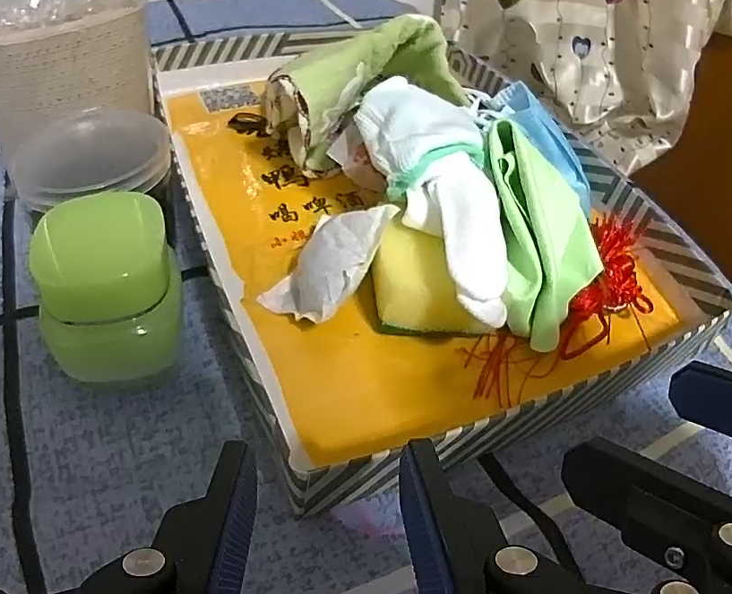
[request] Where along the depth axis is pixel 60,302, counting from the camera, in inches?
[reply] Looks like 6.1 inches.
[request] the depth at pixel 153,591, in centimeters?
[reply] Maybe 6.7 centimeters.
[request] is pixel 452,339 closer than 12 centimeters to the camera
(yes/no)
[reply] No
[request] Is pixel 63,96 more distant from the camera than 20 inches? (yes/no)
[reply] No
